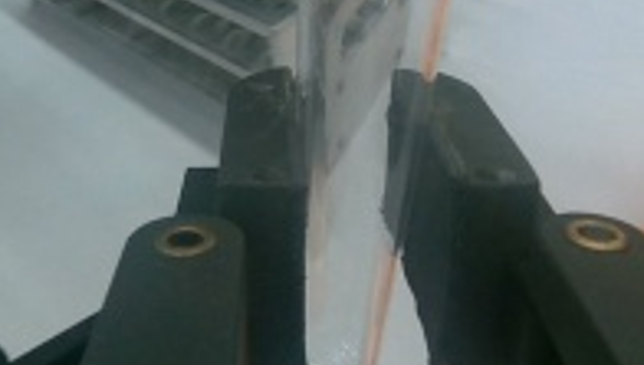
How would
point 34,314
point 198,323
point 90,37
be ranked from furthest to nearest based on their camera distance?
point 90,37
point 34,314
point 198,323

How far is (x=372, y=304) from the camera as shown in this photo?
98 millimetres

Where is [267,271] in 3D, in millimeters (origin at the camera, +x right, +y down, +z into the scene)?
(-6, 10, 81)

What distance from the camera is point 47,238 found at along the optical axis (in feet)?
0.97

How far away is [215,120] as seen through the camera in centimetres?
33.4

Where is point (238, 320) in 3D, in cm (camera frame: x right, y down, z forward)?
(-0.7, 1.2, 6.3)

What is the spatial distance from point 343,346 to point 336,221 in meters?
0.02

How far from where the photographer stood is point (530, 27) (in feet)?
1.16

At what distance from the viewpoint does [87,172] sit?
1.047 ft

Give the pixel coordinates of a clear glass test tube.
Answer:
[372, 41]

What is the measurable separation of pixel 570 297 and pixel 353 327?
0.123 ft

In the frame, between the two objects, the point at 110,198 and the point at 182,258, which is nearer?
the point at 182,258

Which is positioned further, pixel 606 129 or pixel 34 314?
pixel 606 129

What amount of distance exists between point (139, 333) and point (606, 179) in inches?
10.10

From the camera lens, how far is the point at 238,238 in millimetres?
74

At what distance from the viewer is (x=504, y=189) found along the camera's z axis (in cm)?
7.7

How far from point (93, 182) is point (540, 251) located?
0.27 meters

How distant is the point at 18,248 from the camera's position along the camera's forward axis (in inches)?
11.51
